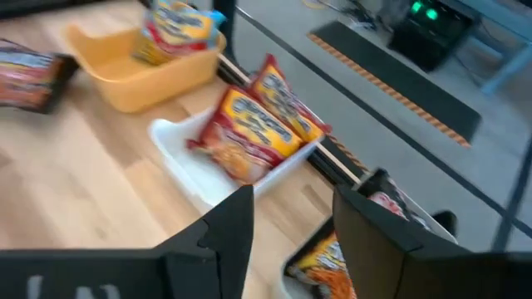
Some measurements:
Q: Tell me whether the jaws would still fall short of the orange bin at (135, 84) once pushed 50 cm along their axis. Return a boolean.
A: False
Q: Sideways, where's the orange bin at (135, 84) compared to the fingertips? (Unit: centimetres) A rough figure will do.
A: 19 cm left
